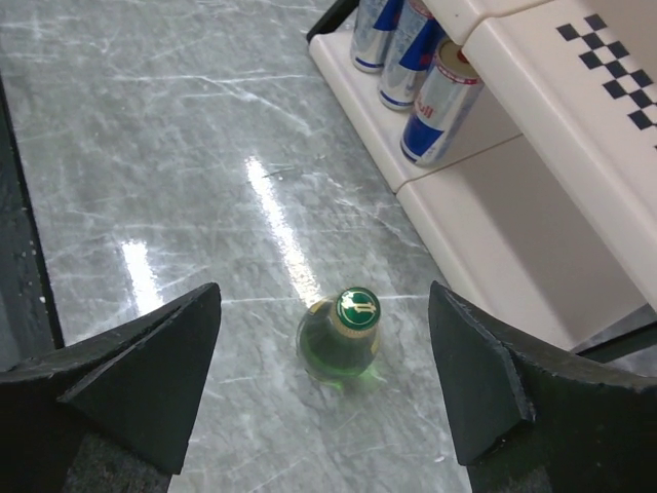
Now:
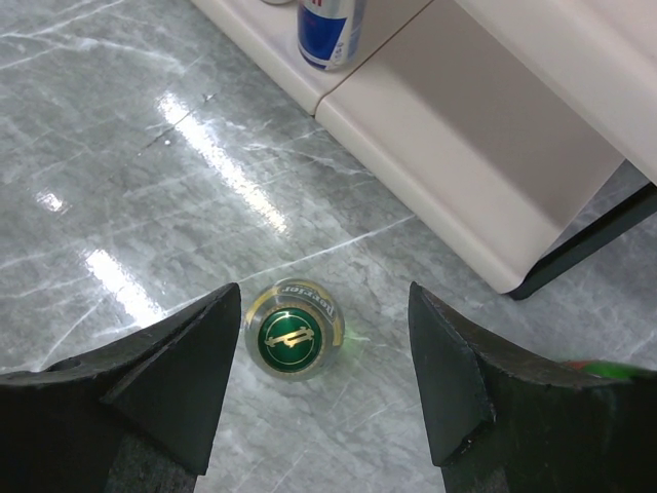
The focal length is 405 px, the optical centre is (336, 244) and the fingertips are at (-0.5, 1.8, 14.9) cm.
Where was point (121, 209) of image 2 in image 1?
[230, 214]
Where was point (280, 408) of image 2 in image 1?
[296, 412]
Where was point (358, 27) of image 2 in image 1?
[450, 140]
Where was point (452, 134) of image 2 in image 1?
[501, 239]
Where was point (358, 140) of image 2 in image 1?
[425, 221]
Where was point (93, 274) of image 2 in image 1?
[191, 254]
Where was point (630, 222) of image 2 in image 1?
[632, 347]
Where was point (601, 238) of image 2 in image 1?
[605, 354]
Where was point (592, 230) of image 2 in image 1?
[599, 346]
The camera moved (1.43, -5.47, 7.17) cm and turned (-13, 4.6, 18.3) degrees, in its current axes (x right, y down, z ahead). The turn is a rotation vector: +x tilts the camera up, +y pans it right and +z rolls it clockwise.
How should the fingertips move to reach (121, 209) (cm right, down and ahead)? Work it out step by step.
Match in image 1: (230, 214)
Lens distortion: small
Corrected for the turn = (230, 214) rotated by (13, -4.6, -18.3) degrees = (171, 161)
Shift in x = 171 - 121 = 50 px
Pixels from centre = 171 - 336 = -165 px
Depth = (focal length * move right - pixels from centre * move ahead) / shift = (405 * 1.43 - (-165) * 7.17) / 50 = (579.15 - (-1183.05)) / 50 = 1762.2 / 50 = 35.2 cm
Right of the camera = (x - centre x) * depth / focal length = (121 - 336) * 35.2 / 405 = -18.7 cm
Down from the camera = (y - centre y) * depth / focal length = (209 - 244) * 35.2 / 405 = -3.0 cm
Offset = (right, down, depth) - fingertips = (-18.7, -3.0, 35.2) - (-0.5, 1.8, 14.9) = (-18.2, -4.8, 20.3) cm
Would closing now pinch that exact spot? no
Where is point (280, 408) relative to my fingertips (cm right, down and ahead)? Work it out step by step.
Match in image 1: (296, 412)
Lens distortion: small
Corrected for the turn = (296, 412) rotated by (13, -4.6, -18.3) degrees = (305, 323)
Shift in y = 323 - 408 = -85 px
Pixels from centre = 323 - 244 = 79 px
Depth = (focal length * move down - pixels from centre * move ahead) / shift = (405 * (-5.47) - 79 * 7.17) / (-85) = (-2215.35 - 566.43) / (-85) = -2781.78 / (-85) = 32.7 cm
Right of the camera = (x - centre x) * depth / focal length = (280 - 336) * 32.7 / 405 = -4.5 cm
Down from the camera = (y - centre y) * depth / focal length = (408 - 244) * 32.7 / 405 = 13.2 cm
Offset = (right, down, depth) - fingertips = (-4.5, 13.2, 32.7) - (-0.5, 1.8, 14.9) = (-4.0, 11.4, 17.8) cm
Would closing now pinch that exact spot? no
